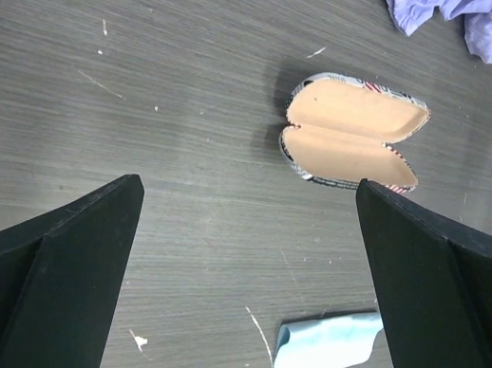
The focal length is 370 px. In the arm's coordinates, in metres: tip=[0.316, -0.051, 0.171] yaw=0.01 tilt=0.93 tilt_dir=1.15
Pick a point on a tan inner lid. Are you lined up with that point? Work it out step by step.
Tan inner lid: pixel (332, 104)
Spot straight below the gripper: (151, 151)
Gap right in the picture ~ 0.153 m
Gap up in the picture ~ 0.038 m
Picture right, in the arm's axes = (cos(yaw), sin(yaw)) = (cos(0.01), sin(0.01)) = (1.000, 0.010)
Picture up, in the arm's axes = (-sin(yaw), cos(yaw)) = (-0.010, 1.000)
Move = gap right * picture right + gap up * picture up = 0.153 * (1.000, 0.010) + 0.038 * (-0.010, 1.000) = (0.153, 0.040) m
Goal = tip + move = (0.316, -0.051) + (0.153, 0.040) = (0.469, -0.011) m
Distance to move = sqrt(0.153**2 + 0.040**2) = 0.158 m
Lined up (within 0.02 m)? 0.158 >= 0.02, so no
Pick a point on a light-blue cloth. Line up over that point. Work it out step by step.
Light-blue cloth: pixel (339, 341)
Spot straight below the gripper: (151, 151)
Gap right in the picture ~ 0.202 m
Gap up in the picture ~ -0.217 m
Picture right, in the arm's axes = (cos(yaw), sin(yaw)) = (cos(0.01), sin(0.01)) = (1.000, 0.010)
Picture up, in the arm's axes = (-sin(yaw), cos(yaw)) = (-0.010, 1.000)
Move = gap right * picture right + gap up * picture up = 0.202 * (1.000, 0.010) + (-0.217) * (-0.010, 1.000) = (0.204, -0.215) m
Goal = tip + move = (0.316, -0.051) + (0.204, -0.215) = (0.520, -0.266) m
Distance to move = sqrt(0.204**2 + (-0.215)**2) = 0.296 m
Lined up already (within 0.02 m)? 0.296 >= 0.02, so no
